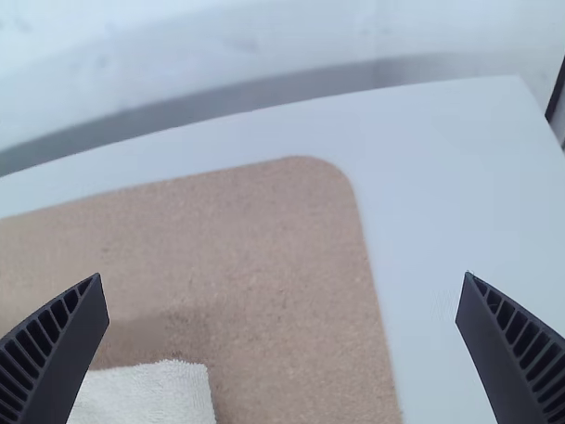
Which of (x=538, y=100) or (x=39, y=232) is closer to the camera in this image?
(x=39, y=232)

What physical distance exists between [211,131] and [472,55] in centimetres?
50.0

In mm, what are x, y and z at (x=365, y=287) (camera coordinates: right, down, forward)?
(51, 46, 310)

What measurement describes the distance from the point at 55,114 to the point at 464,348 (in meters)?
0.699

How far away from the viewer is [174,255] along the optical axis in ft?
1.114

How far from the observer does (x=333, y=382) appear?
28.2 cm

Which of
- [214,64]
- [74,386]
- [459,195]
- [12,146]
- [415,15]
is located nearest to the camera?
[74,386]

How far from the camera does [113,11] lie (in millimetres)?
596

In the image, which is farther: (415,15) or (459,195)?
(415,15)

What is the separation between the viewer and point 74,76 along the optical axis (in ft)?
2.232

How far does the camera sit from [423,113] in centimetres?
38.7

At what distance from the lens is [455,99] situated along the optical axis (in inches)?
15.39

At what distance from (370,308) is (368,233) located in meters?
0.055

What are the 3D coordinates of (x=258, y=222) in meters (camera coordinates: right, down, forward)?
(-0.016, 0.007, 0.344)

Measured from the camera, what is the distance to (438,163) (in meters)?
0.358

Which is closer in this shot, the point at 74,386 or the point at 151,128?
the point at 74,386

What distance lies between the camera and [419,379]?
27.7 centimetres

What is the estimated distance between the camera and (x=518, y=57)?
0.720 m

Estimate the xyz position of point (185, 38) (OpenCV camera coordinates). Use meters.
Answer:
(-0.134, -0.240, 0.656)

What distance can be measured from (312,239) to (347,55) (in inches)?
17.80

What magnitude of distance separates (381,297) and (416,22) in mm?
492

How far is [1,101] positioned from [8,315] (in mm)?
501

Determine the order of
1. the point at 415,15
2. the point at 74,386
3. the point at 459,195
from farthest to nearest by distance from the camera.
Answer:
the point at 415,15, the point at 459,195, the point at 74,386
